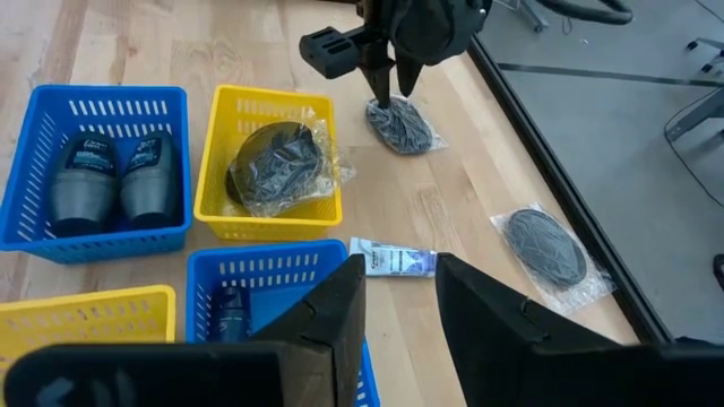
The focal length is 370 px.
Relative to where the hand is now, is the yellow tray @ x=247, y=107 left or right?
Left.
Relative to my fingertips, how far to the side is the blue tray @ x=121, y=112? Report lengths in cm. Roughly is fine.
23 centimeters to the left.
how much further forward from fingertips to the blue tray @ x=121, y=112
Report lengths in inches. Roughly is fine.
10 inches.
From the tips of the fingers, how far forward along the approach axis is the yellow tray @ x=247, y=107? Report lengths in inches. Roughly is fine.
11 inches.
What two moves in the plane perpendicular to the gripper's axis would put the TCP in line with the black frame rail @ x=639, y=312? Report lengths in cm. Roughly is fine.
27 centimeters to the right / 18 centimeters down.
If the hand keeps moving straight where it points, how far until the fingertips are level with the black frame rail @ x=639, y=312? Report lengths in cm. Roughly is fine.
22 centimeters.
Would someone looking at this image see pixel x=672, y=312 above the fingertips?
No.
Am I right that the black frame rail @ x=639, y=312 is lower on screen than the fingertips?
Yes.
